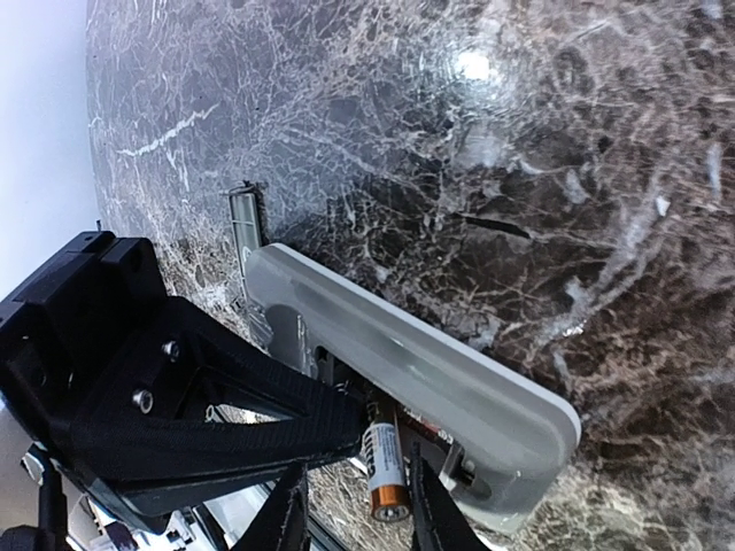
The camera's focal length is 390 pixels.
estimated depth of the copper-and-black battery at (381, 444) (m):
0.10
